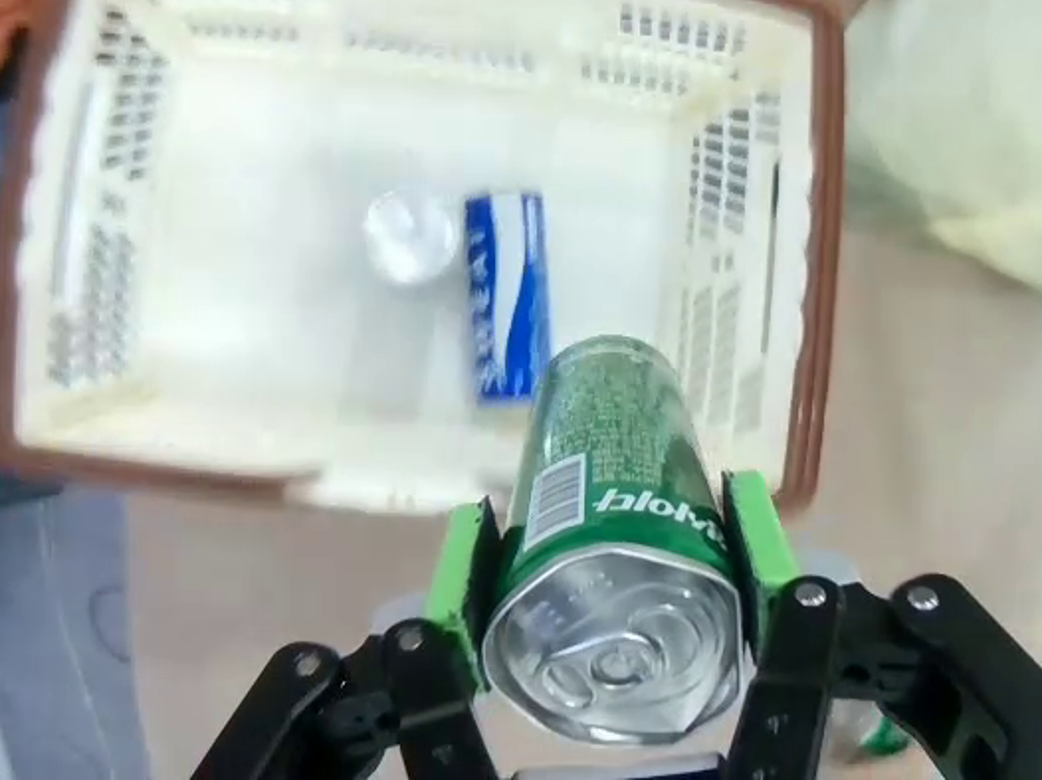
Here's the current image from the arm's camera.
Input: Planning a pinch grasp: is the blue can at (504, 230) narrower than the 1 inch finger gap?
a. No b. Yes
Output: a. No
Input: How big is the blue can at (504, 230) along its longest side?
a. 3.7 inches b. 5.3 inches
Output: b. 5.3 inches
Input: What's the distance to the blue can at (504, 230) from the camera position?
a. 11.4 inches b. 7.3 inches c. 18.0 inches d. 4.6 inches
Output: c. 18.0 inches
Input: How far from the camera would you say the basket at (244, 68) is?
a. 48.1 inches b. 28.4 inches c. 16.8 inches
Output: c. 16.8 inches
